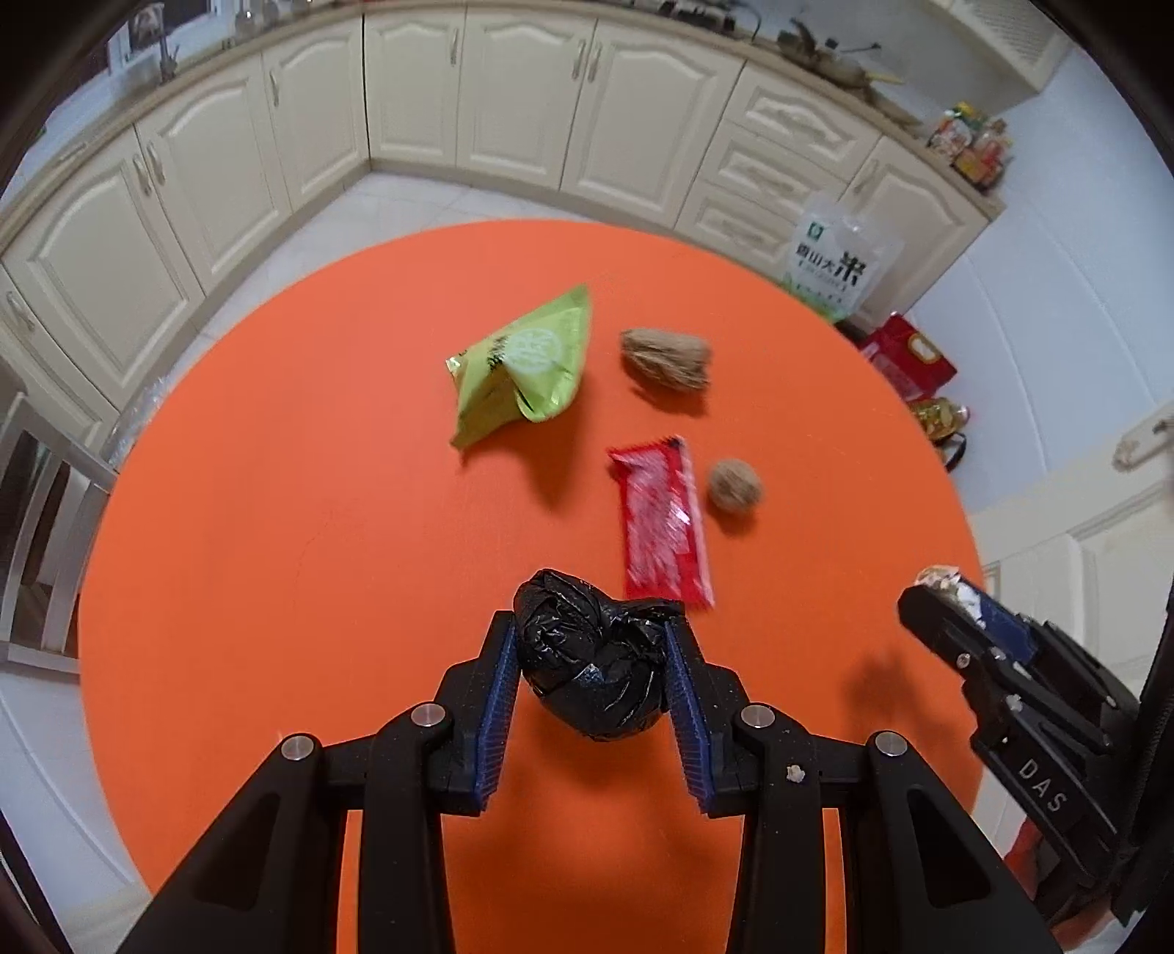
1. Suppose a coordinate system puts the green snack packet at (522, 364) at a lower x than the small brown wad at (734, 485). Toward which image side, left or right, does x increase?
right
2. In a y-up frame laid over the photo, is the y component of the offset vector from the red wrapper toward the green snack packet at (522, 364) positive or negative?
positive
